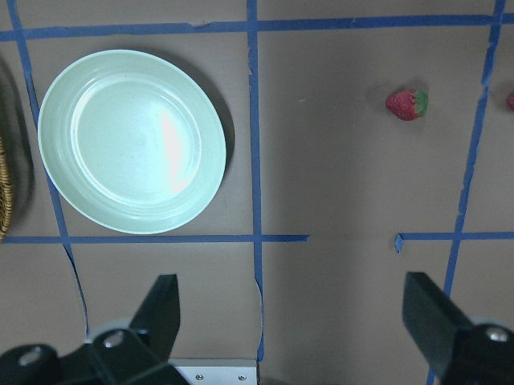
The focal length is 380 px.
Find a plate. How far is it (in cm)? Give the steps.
Location: (131, 138)
Opposite edges: (62, 72), (201, 211)
Size in pixels = √((201 - 62)² + (211 - 72)²) = 197 px
Real size ≈ 19.7 cm
Distance = focal length × real size / size in pixels = 380 × 19.7 / 197 = 38.0 cm
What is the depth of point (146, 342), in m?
0.108
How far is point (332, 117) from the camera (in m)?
0.402
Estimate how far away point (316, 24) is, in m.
0.369
